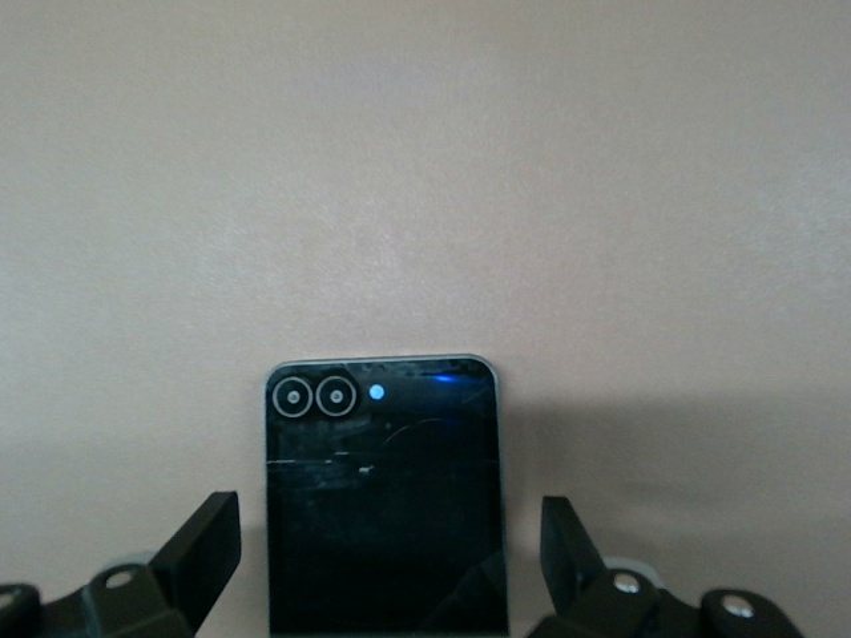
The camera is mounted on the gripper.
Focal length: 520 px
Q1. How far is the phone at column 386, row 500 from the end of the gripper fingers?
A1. 1.4 centimetres

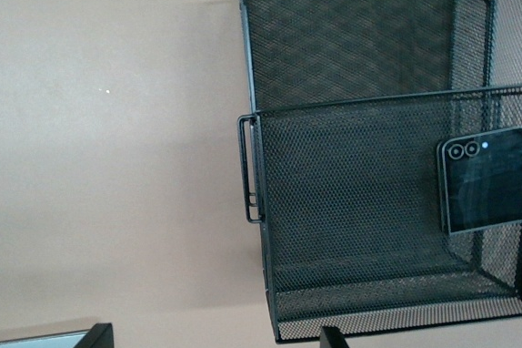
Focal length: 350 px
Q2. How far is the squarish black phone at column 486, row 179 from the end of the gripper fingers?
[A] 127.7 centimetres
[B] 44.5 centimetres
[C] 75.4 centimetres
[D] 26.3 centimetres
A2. D

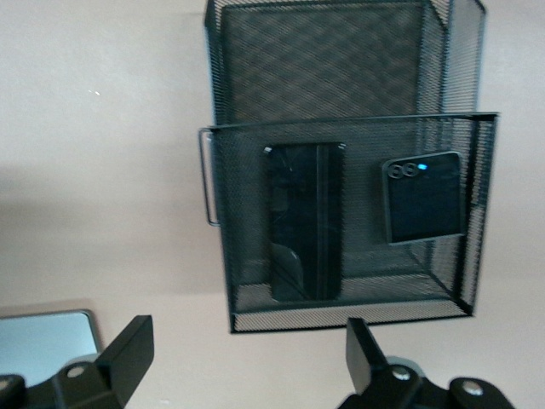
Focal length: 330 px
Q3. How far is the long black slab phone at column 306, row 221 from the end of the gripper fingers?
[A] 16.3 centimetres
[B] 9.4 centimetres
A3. A

